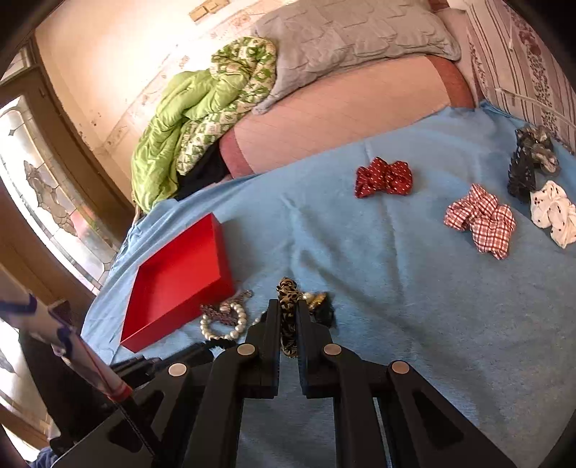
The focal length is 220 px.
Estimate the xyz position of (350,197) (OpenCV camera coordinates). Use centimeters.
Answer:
(10.3, -7.8, 32.8)

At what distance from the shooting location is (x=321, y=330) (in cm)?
9.2

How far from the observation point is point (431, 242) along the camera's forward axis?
0.664 ft

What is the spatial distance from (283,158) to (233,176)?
0.20 metres

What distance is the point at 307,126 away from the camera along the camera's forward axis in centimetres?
52.9

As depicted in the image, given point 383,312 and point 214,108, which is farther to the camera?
point 214,108

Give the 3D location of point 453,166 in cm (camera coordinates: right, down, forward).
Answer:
(26.6, -12.9, 25.4)

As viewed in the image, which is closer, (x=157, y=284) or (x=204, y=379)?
(x=204, y=379)

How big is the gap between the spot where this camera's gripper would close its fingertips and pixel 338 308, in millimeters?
96

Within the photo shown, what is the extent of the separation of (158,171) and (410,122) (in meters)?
0.84

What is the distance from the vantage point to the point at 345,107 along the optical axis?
0.47m

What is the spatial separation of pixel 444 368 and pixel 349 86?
0.62m

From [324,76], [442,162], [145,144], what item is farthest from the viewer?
[145,144]

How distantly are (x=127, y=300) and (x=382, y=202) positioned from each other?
59.7 centimetres

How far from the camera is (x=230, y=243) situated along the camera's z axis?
40.2cm

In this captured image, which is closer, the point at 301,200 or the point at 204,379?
the point at 204,379

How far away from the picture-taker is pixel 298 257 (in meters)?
0.29

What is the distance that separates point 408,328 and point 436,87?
24.04 inches

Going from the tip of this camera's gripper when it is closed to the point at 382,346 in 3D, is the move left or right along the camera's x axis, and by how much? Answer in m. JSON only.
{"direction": "right", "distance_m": 0.081}

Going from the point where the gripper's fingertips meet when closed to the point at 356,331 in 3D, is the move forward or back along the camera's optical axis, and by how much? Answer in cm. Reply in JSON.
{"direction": "forward", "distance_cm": 5.0}

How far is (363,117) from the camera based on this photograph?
18.73 inches

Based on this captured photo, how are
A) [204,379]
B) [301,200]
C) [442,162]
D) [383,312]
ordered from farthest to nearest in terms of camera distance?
[301,200] > [442,162] > [383,312] > [204,379]

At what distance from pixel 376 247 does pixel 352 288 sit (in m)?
0.06

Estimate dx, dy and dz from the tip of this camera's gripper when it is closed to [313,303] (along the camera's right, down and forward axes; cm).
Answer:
(2.8, 1.8, 8.1)

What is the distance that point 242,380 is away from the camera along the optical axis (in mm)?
67

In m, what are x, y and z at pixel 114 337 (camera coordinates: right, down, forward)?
(-0.381, 0.201, 0.356)

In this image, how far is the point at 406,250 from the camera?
21.5 cm
